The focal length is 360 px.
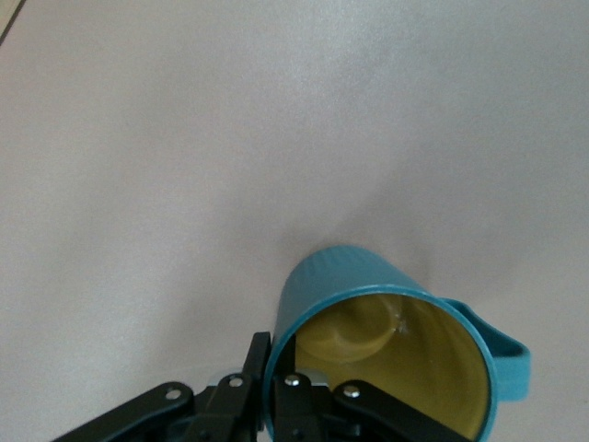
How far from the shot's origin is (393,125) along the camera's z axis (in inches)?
8.20

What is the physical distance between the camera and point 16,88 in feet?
0.703

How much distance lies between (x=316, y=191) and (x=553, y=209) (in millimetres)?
142

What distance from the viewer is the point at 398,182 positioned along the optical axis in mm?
211

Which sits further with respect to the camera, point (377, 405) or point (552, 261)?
point (552, 261)

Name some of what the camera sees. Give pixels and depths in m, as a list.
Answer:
- teal cup (355, 285): 0.127 m
- handle (501, 348): 0.148 m

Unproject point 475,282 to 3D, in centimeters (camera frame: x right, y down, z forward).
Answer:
(10.9, 3.6, 21.5)

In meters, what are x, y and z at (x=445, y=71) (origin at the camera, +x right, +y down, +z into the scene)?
(0.086, -0.087, 0.204)

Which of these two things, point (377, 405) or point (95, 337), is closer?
point (377, 405)

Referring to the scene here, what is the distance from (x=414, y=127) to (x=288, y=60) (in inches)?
3.28

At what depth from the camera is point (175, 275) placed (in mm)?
224

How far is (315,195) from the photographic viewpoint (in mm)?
214

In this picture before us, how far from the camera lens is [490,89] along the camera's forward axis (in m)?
0.204

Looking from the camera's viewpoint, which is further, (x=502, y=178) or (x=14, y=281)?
(x=14, y=281)

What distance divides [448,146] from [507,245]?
6.9 centimetres

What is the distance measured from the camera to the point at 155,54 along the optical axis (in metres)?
0.209

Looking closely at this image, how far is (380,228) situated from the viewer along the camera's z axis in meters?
0.214

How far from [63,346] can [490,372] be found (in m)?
0.250
